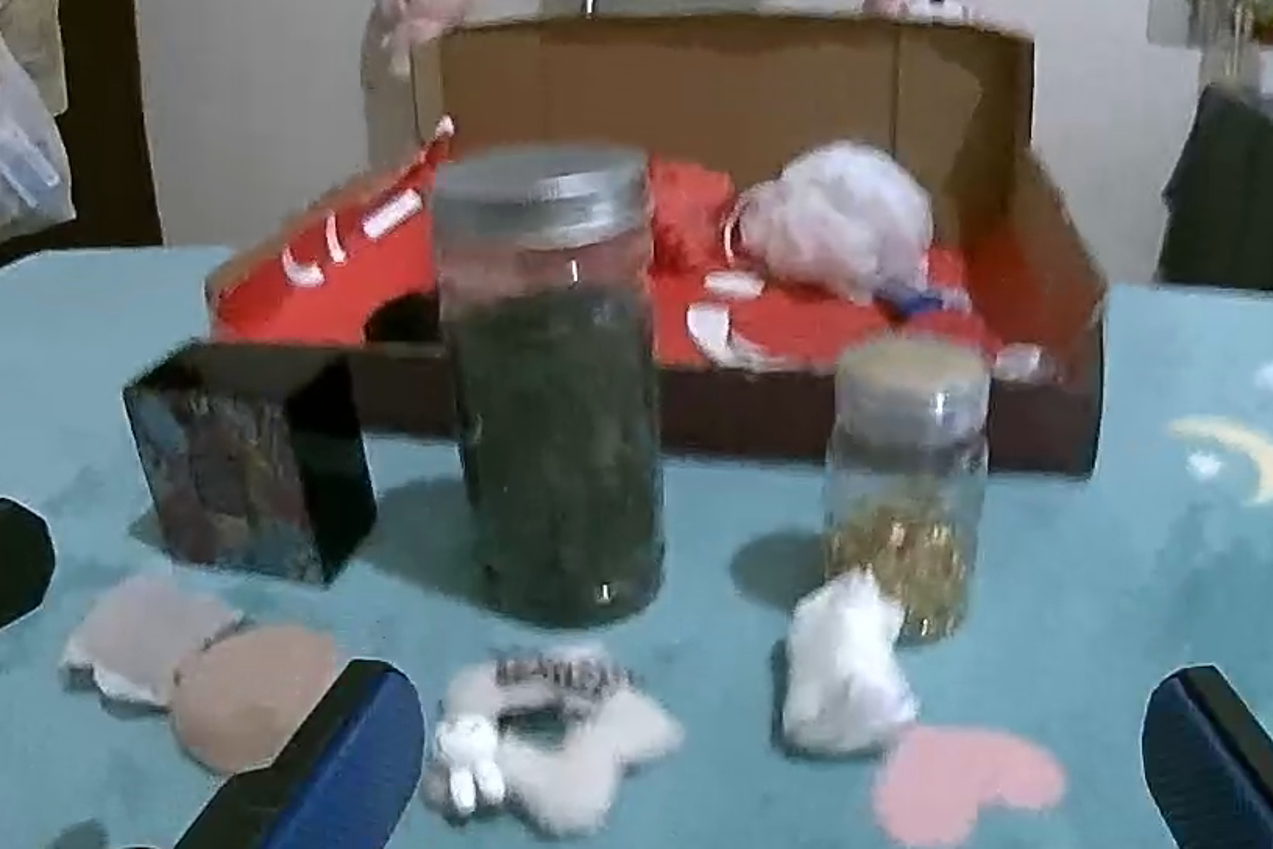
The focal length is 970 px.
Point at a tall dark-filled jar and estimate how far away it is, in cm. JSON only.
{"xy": [560, 398], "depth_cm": 23.0}
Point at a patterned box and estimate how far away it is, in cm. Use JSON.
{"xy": [248, 468], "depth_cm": 25.4}
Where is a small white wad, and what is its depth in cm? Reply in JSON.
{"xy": [844, 664], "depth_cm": 22.2}
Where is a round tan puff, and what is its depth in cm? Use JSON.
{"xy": [248, 690], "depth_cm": 21.6}
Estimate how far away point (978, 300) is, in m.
0.481
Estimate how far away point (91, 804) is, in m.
0.182
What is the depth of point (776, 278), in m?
0.511
